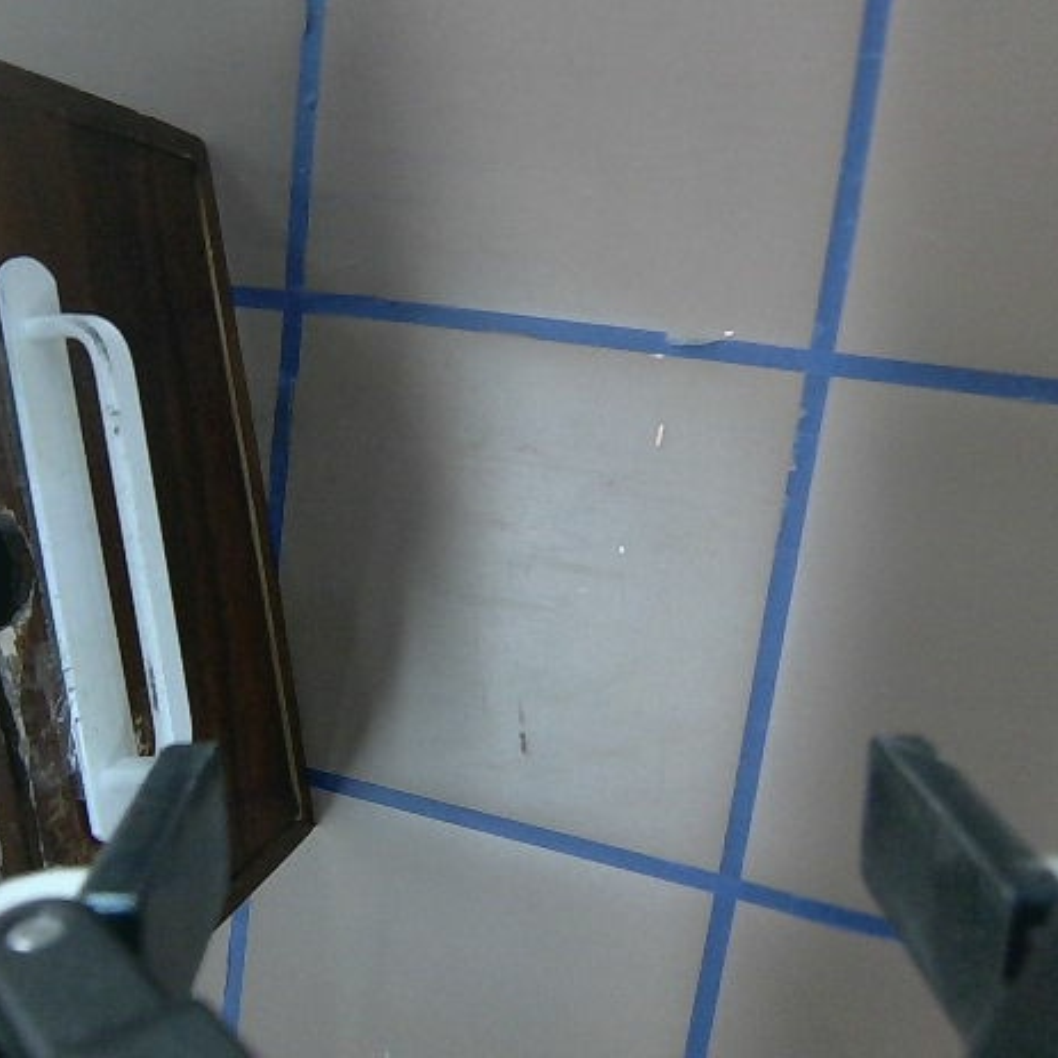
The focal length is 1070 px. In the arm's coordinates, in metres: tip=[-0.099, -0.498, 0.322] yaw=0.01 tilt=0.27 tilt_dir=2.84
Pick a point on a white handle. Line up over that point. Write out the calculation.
White handle: pixel (37, 327)
Spot straight below the gripper: (696, 503)
Error right in the image ≈ -0.202 m
Error up in the image ≈ 0.075 m
Image right, in the arm's axes = (cos(yaw), sin(yaw)) = (cos(0.01), sin(0.01)) = (1.000, 0.010)
Image up, in the arm's axes = (-sin(yaw), cos(yaw)) = (-0.010, 1.000)
Move = error right × image right + error up × image up = -0.202 × (1.000, 0.010) + 0.075 × (-0.010, 1.000) = (-0.203, 0.073) m
Target = tip + move = (-0.099, -0.498) + (-0.203, 0.073) = (-0.302, -0.425) m
Length of the move = √((-0.203)² + 0.073²) = 0.216 m
Lined up before the move (within 0.02 m)? 0.216 ≥ 0.02, so no
